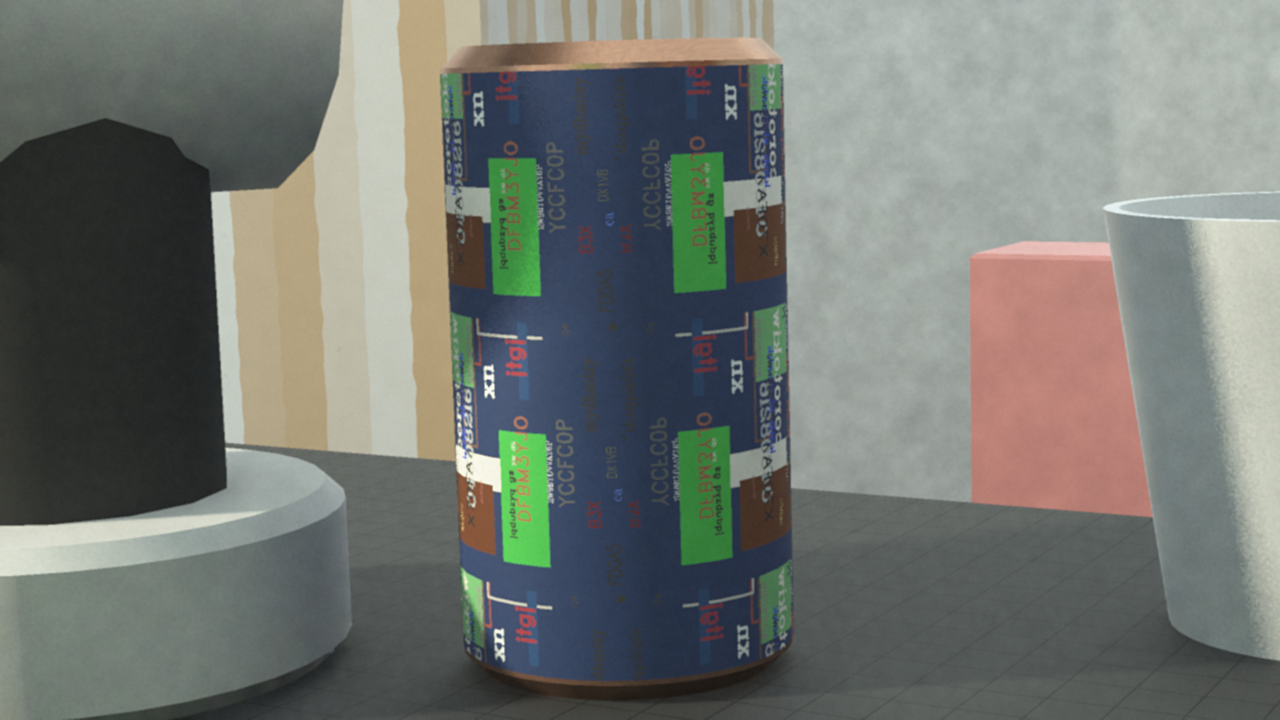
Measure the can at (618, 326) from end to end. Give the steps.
Real span ≈ 12.1 cm
Opposite edges: (610, 40), (630, 699)
Apparent span = √((630 - 610)² + (699 - 40)²) = 659 px
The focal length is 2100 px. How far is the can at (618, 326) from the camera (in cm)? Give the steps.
Distance from the camera = focal length × real span / apparent span = 2100 × 12.1 / 659 = 38.6 cm
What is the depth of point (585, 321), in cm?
37.9
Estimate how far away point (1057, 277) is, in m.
1.820
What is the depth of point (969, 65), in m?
3.595
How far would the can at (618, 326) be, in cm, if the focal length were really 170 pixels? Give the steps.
Distance from the camera = focal length × real span / apparent span = 170 × 12.1 / 659 = 3.1 cm
